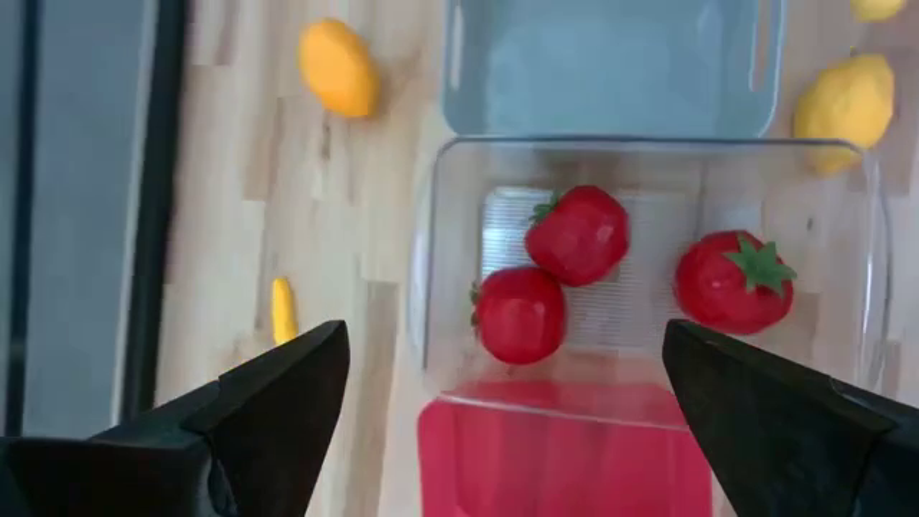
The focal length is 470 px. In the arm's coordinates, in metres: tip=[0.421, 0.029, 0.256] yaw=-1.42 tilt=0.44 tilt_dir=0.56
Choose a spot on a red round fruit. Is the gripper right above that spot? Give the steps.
Red round fruit: pixel (519, 318)
Going straight down, the gripper lands at: (536, 308)
Offset right in the image ≈ -0.011 m
Offset up in the image ≈ -0.005 m
Image right, in the arm's axes = (cos(yaw), sin(yaw)) = (cos(-1.42), sin(-1.42)) = (0.150, -0.989)
Image up, in the arm's axes = (-sin(yaw), cos(yaw)) = (0.989, 0.150)
Move = offset right × image right + offset up × image up = -0.011 × (0.150, -0.989) + (-0.005) × (0.989, 0.150) = (-0.007, 0.010) m
Goal = tip + move = (0.421, 0.029) + (-0.007, 0.010) = (0.414, 0.039) m
Length of the move = √((-0.007)² + 0.010²) = 0.012 m
Lined up (within 0.02 m)? 0.012 < 0.02, so yes
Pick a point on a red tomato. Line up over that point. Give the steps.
Red tomato: pixel (576, 241)
Going straight down, the gripper lands at: (536, 308)
Offset right in the image ≈ 0.026 m
Offset up in the image ≈ 0.043 m
Image right, in the arm's axes = (cos(yaw), sin(yaw)) = (cos(-1.42), sin(-1.42)) = (0.150, -0.989)
Image up, in the arm's axes = (-sin(yaw), cos(yaw)) = (0.989, 0.150)
Move = offset right × image right + offset up × image up = 0.026 × (0.150, -0.989) + 0.043 × (0.989, 0.150) = (0.046, -0.019) m
Goal = tip + move = (0.421, 0.029) + (0.046, -0.019) = (0.467, 0.010) m
Length of the move = √(0.046² + (-0.019)²) = 0.050 m
Lined up before moving (within 0.02 m)? 0.050 ≥ 0.02, so no
